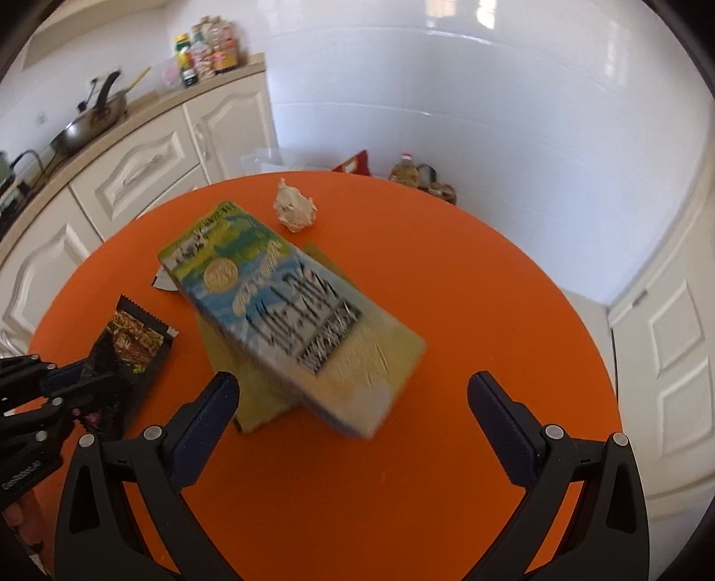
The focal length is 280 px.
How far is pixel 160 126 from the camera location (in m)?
0.520

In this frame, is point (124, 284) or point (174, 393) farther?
point (124, 284)

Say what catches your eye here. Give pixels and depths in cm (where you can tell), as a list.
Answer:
- yellow wrapper [254,393]: 12.6 cm
- pan [85,130]
- white door [670,357]
- milk carton [294,308]

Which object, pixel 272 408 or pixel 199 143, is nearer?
pixel 272 408

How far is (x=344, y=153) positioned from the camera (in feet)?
3.207

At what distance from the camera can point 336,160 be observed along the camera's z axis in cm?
101.6

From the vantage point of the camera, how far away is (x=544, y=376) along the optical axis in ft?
0.418

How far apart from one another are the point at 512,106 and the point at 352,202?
0.799 m

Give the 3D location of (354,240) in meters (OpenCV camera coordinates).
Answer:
(0.003, -0.039, 0.191)

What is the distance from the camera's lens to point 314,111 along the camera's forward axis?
865 millimetres

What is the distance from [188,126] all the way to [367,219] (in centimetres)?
78.7

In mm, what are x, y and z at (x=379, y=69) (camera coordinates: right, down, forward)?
(93, -728, 662)

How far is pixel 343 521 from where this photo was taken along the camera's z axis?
9.3 cm

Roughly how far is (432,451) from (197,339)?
0.473 feet

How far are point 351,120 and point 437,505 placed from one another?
1054 millimetres

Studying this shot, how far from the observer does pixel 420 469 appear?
4.19 inches

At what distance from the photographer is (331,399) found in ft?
0.312

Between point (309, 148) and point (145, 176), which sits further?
point (309, 148)
